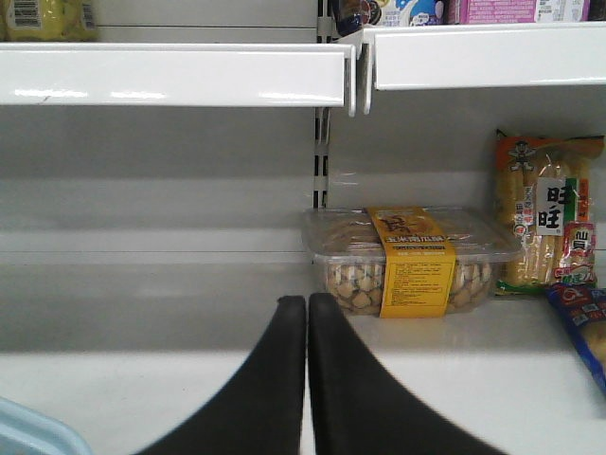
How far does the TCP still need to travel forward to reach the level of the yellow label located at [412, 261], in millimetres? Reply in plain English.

The forward offset of the yellow label located at [412, 261] from the gripper's fingertips along the gripper's pointing direction is 348mm.

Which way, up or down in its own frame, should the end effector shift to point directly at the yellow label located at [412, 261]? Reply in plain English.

For pointing at the yellow label located at [412, 261], the required vertical shift in the gripper frame is down.

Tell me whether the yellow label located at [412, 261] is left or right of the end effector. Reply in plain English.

Relative to the gripper, the yellow label located at [412, 261] is on the right.

